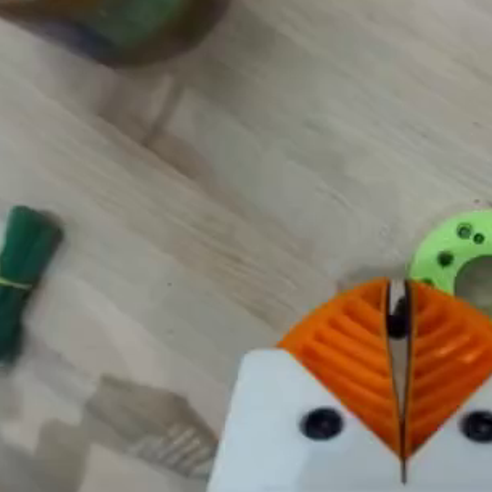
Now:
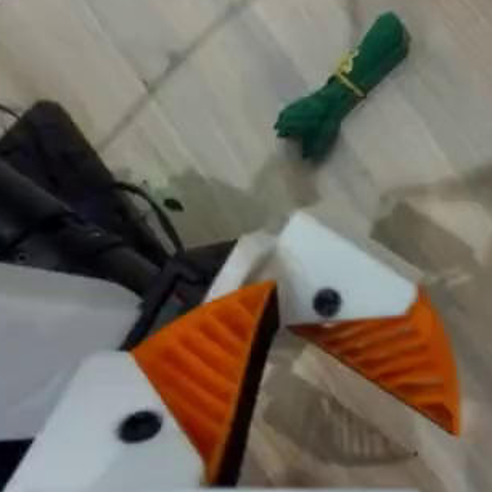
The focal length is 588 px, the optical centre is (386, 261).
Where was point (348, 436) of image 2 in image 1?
out of view
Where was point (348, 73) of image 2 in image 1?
out of view
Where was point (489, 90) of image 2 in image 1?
[147, 243]
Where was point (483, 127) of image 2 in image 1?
[153, 278]
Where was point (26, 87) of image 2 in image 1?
out of view
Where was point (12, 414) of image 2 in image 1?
out of view
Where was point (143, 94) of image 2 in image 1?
out of view
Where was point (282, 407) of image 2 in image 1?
out of view
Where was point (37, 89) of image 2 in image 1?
out of view
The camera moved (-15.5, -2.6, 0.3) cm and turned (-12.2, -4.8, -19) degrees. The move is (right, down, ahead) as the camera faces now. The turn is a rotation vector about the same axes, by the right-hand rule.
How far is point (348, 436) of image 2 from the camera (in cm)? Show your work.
Same point in image 1: out of view, so can't triangulate
Estimated depth ~ 40.6 cm
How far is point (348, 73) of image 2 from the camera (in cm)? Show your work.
Same point in image 1: out of view, so can't triangulate
Estimated depth ~ 34.7 cm
